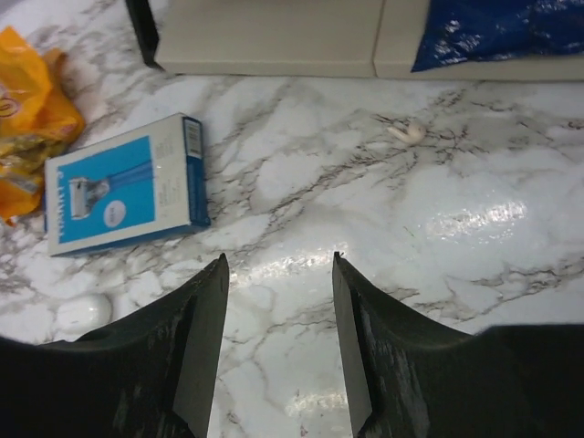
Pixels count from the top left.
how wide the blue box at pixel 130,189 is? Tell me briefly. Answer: It measures about 0.116 meters.
